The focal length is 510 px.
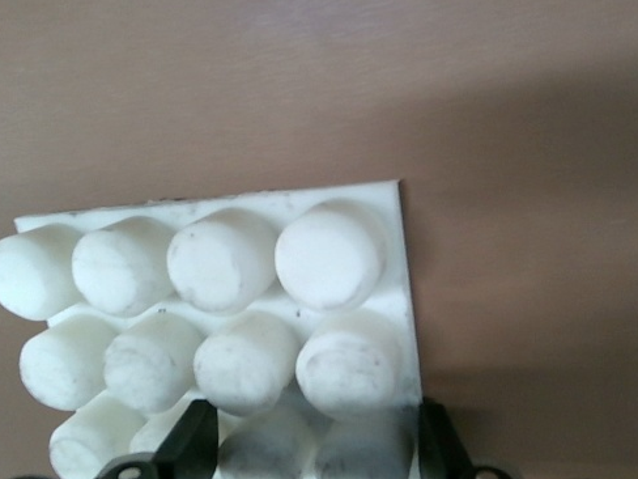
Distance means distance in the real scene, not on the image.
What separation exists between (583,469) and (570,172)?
0.086m

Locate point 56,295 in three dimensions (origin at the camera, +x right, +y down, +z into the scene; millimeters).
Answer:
(-81, 17, 163)

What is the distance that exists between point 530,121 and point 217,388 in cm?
11.2

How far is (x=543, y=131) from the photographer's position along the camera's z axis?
0.119 m

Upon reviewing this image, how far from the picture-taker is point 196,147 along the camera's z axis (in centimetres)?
15.2

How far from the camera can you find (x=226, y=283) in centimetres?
14.1

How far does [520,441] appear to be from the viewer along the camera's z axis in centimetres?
14.4

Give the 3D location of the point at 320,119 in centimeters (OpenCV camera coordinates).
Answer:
(0.1, -3.2, 13.7)

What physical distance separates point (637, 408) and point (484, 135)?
8.5 centimetres

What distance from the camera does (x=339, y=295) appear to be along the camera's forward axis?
0.130 meters

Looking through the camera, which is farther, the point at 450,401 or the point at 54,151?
the point at 54,151

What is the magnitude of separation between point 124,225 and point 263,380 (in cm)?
6.2

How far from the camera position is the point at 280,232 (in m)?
0.147

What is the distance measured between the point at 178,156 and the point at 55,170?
49 mm

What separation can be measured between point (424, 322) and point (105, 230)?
0.097 meters

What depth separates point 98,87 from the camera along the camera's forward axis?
159mm

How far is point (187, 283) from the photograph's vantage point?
14.4 centimetres

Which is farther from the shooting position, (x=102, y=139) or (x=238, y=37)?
(x=102, y=139)

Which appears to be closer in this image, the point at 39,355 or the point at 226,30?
the point at 226,30

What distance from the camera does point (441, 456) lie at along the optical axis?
0.392 ft

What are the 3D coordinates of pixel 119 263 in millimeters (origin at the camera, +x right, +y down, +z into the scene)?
(-57, 7, 150)
